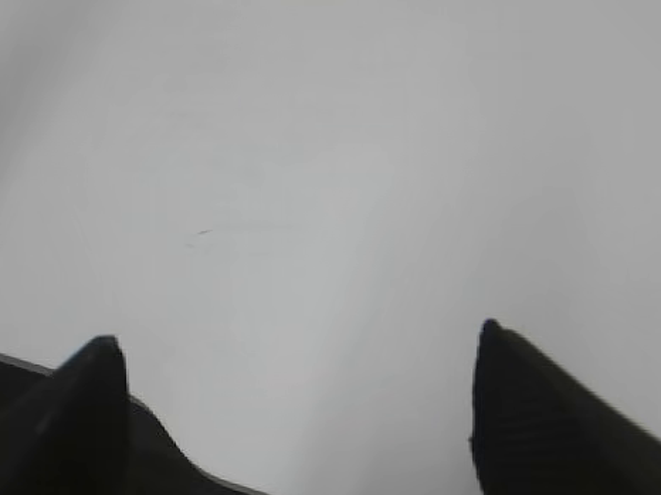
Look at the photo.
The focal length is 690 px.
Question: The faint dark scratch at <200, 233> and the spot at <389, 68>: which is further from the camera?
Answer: The spot at <389, 68>

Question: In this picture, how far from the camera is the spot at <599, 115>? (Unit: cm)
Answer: 42.3 centimetres

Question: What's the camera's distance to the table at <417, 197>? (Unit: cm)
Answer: 39.4 centimetres

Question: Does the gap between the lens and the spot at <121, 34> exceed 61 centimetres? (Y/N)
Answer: N

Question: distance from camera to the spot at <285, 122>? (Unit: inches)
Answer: 16.6 inches

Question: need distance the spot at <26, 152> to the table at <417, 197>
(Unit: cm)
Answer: 23.4 centimetres

